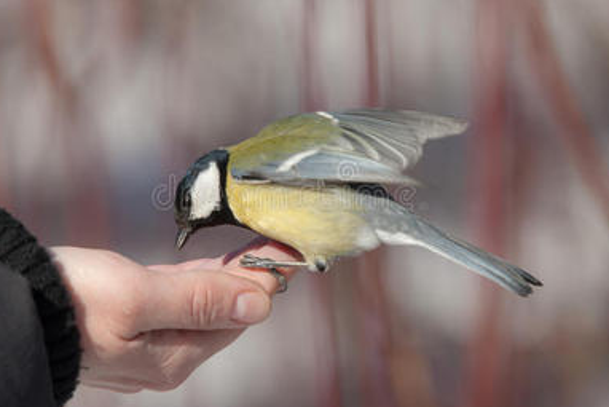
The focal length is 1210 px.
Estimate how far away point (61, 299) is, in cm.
34.3
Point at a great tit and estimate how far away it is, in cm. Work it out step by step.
Position in the image: (329, 190)
Edge pixels: (185, 174), (539, 283)
Apparent size = √((539 - 185)² + (283 - 174)²) = 370 px
Physical size ≈ 12.7 cm
Depth = focal length · physical size / apparent size = 1210 · 12.7 / 370 = 41.5 cm
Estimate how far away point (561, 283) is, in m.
0.495
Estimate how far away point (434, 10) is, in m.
0.508
